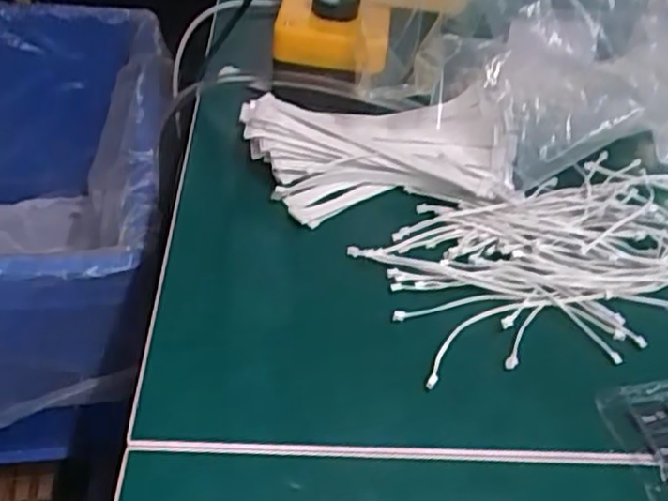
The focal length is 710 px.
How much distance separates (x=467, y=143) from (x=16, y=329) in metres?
0.376

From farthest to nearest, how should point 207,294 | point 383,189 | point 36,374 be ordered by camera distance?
point 36,374
point 383,189
point 207,294

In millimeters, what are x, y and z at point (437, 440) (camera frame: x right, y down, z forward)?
(43, 78, 291)

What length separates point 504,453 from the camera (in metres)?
0.291

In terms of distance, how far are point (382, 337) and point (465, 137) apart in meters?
0.150

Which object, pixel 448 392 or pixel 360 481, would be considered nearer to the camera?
pixel 360 481

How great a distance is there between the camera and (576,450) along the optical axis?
29.5cm

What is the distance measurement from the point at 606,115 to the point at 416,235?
4.76 inches

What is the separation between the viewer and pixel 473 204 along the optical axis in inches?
15.25

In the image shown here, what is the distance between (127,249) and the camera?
21.30 inches

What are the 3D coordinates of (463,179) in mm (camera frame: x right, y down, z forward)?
(74, -40, 401)

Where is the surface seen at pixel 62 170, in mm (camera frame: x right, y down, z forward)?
(-346, -102, 903)

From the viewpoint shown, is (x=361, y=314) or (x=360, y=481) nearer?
(x=360, y=481)

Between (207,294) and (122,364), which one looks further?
(122,364)

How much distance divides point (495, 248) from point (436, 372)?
3.62 inches

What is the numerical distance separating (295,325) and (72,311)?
11.18 inches

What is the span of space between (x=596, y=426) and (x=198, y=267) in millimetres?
200

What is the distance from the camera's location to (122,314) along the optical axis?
0.558m

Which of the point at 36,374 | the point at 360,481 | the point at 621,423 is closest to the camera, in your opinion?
the point at 360,481

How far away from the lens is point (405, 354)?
1.058 ft

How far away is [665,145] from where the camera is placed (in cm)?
46.2

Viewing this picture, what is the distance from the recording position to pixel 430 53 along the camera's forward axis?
0.395 m

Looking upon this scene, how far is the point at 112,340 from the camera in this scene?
1.880 ft
